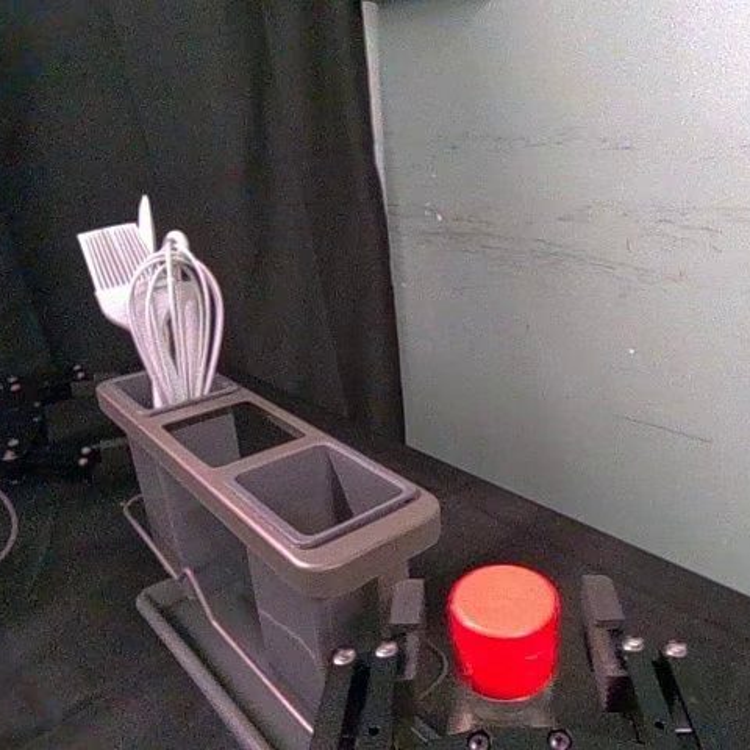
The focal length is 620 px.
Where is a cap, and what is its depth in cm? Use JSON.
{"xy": [505, 633], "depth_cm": 14.0}
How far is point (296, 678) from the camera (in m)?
0.25
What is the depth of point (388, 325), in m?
1.00
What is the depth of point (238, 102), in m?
0.84
